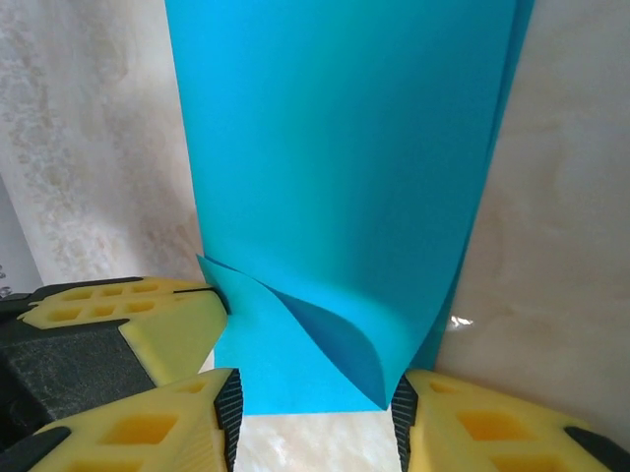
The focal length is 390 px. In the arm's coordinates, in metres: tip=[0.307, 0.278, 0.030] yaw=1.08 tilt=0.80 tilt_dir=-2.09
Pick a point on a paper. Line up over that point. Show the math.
Paper: at (342, 118)
Where the gripper would land: (367, 349)
Gap right in the picture ~ -0.011 m
Gap up in the picture ~ 0.060 m
Picture right, in the arm's axes = (cos(yaw), sin(yaw)) = (cos(1.08), sin(1.08)) = (0.471, 0.882)
Picture up, in the arm's axes = (-sin(yaw), cos(yaw)) = (-0.882, 0.471)
Move = gap right * picture right + gap up * picture up = -0.011 * (0.471, 0.882) + 0.060 * (-0.882, 0.471) = (-0.058, 0.019) m
Goal = tip + move = (0.307, 0.278) + (-0.058, 0.019) = (0.249, 0.297) m
Length of the move = sqrt((-0.058)**2 + 0.019**2) = 0.061 m
Lined up already (within 0.02 m)? 0.061 >= 0.02, so no
